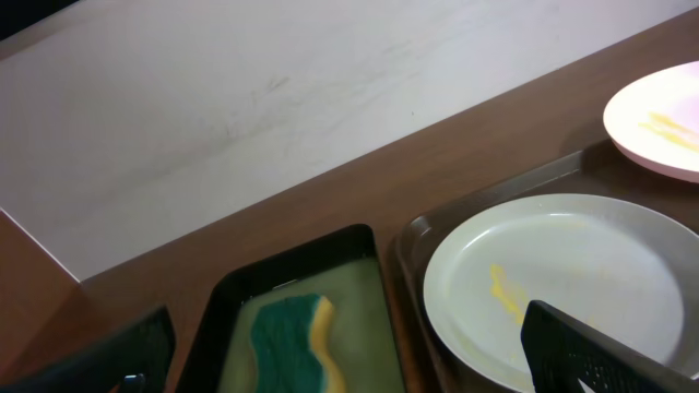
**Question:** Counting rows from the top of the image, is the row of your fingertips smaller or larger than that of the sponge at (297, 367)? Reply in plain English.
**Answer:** The row number is smaller for the fingertips.

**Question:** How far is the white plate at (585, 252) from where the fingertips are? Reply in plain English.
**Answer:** The white plate at (585, 252) is located 27cm from the end effector's fingertips.

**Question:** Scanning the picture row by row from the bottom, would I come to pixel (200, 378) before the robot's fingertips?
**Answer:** Yes.

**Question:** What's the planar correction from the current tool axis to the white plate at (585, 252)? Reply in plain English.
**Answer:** To line the gripper up with the white plate at (585, 252) in its own frame, it should move 19cm right and 9cm down.

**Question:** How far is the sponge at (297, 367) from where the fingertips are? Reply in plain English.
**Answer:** The sponge at (297, 367) is located 20cm from the end effector's fingertips.

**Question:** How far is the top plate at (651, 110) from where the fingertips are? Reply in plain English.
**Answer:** The top plate at (651, 110) is located 43cm from the end effector's fingertips.

